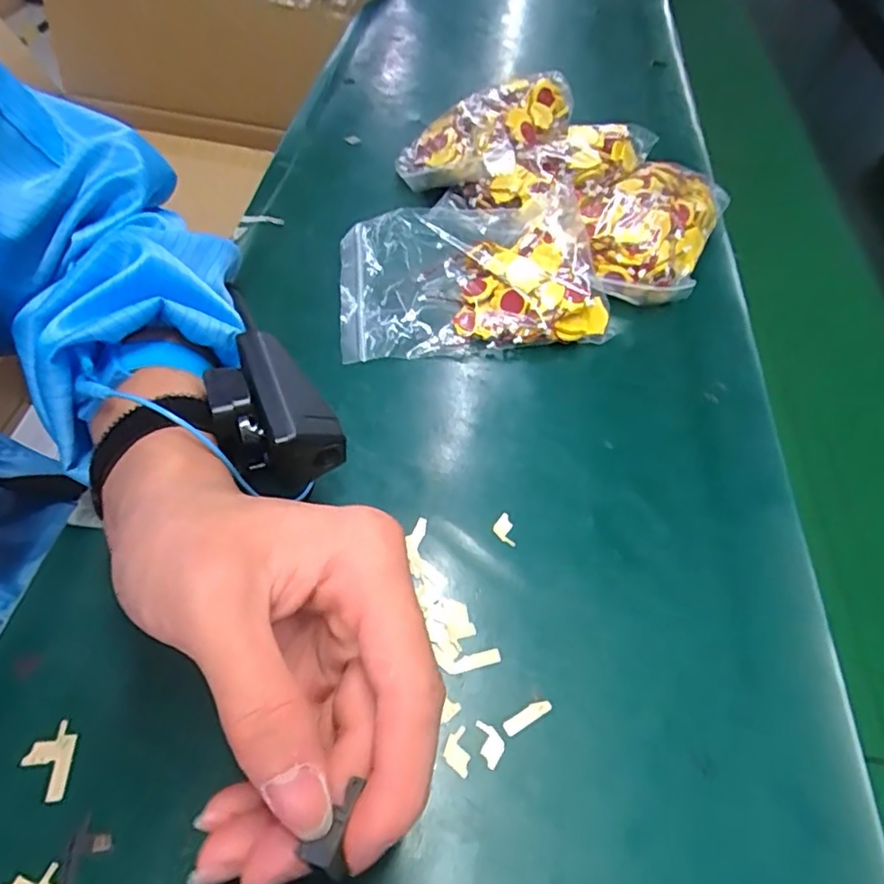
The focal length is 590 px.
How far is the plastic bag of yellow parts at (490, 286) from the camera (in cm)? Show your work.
Edges: (338, 319), (605, 298)
Real size: about 17.4 cm
Size in pixels = sqrt((605 - 338)^2 + (319 - 298)^2) = 268 px
Depth = focal length * real size / size in pixels = 590 * 17.4 / 268 = 38.3 cm
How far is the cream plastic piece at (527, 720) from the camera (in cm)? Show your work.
Edges: (504, 732), (549, 701)
Real size: about 2.3 cm
Size in pixels = sqrt((549 - 504)^2 + (732 - 701)^2) = 55 px
Depth = focal length * real size / size in pixels = 590 * 2.3 / 55 = 24.7 cm
